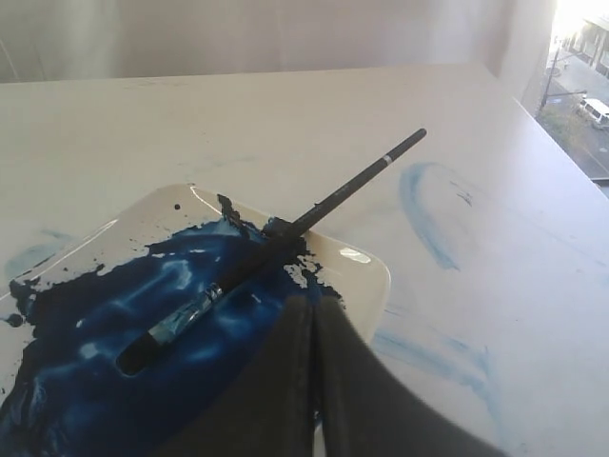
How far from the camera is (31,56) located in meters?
0.776

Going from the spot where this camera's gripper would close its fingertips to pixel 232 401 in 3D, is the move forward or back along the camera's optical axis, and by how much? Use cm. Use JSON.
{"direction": "back", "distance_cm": 4.5}

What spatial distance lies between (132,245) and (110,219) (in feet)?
0.194

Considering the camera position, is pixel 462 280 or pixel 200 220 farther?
pixel 200 220

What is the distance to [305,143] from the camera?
20.87 inches

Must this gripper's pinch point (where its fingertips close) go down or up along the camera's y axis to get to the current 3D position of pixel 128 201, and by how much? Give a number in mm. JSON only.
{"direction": "up", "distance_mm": 40}

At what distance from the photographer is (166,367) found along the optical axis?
11.50 inches

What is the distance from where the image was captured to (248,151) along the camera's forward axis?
51.8cm

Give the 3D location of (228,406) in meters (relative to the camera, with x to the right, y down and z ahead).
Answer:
(-0.012, 0.031, 0.073)

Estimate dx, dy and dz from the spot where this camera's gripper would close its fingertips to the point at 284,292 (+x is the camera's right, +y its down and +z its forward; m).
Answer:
(-0.015, 0.027, 0.216)

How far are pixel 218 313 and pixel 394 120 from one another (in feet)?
1.141

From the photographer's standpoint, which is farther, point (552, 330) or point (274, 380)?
point (552, 330)

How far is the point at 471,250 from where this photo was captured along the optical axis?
0.372 metres

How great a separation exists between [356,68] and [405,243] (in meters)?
0.473

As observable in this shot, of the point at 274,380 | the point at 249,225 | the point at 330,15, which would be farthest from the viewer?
the point at 330,15

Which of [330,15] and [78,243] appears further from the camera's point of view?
[330,15]

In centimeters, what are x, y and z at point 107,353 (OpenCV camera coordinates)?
(-12.6, 9.3, 30.3)

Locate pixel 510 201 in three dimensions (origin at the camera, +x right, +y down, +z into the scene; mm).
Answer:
(186, -6, 425)

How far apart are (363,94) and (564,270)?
1.202ft

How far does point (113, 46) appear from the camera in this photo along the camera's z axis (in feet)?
2.491

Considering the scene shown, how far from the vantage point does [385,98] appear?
62.4 cm

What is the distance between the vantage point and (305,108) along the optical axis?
0.608 metres

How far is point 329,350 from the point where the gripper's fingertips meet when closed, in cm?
3.1

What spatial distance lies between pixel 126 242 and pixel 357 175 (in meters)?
0.224

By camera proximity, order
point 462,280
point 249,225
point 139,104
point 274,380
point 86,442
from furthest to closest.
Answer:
1. point 139,104
2. point 249,225
3. point 462,280
4. point 86,442
5. point 274,380

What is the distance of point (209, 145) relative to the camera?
0.534 meters

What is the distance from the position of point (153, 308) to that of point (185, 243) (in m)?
0.067
